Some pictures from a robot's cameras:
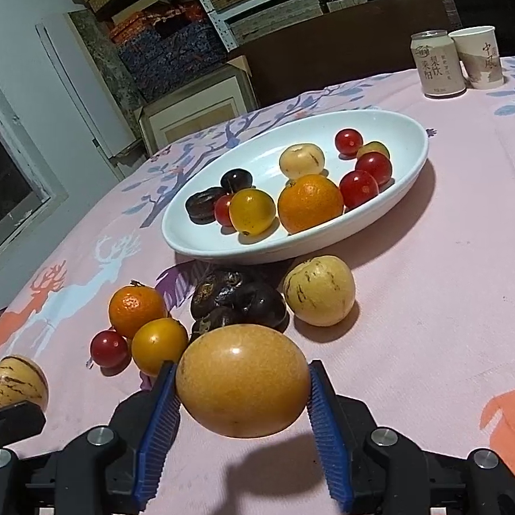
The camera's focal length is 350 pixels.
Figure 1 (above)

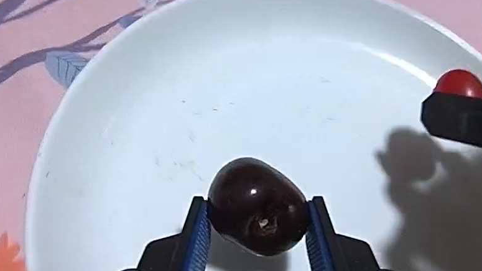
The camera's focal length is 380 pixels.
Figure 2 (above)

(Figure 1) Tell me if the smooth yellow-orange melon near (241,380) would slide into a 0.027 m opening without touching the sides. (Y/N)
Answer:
N
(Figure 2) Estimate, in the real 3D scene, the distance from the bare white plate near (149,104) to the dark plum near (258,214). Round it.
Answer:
0.08 m
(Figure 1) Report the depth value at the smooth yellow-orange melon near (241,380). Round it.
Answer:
0.10 m
